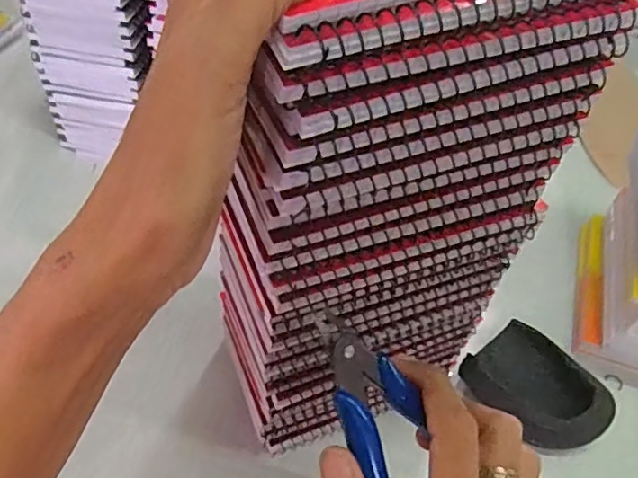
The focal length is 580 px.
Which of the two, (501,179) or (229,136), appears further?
(501,179)

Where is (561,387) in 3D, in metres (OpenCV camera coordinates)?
(0.152, 0.094, 0.371)

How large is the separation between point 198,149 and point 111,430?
278 mm

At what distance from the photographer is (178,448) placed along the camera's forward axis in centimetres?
36.7

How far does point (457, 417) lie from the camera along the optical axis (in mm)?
236

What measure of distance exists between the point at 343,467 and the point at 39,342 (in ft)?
0.404

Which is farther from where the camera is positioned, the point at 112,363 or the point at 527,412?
the point at 527,412

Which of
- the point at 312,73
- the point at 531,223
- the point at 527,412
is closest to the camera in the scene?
the point at 312,73

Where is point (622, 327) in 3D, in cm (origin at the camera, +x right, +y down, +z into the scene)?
(19.2, 5.6, 37.3)

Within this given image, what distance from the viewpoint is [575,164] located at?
0.544 m

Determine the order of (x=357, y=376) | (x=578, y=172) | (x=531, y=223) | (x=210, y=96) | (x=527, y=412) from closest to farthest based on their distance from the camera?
(x=210, y=96), (x=357, y=376), (x=531, y=223), (x=527, y=412), (x=578, y=172)

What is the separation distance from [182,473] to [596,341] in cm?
28.6

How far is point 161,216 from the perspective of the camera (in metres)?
0.161

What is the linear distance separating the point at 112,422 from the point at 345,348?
0.213 m

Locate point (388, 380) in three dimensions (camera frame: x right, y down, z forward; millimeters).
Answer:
(29, 60, 248)

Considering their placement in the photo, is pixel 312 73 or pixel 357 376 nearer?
pixel 312 73

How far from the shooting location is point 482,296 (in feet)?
1.029

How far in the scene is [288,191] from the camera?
0.205 metres

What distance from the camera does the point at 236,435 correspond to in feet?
1.219

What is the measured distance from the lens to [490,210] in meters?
0.255

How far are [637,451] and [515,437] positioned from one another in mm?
180

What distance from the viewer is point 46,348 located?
17.3 cm
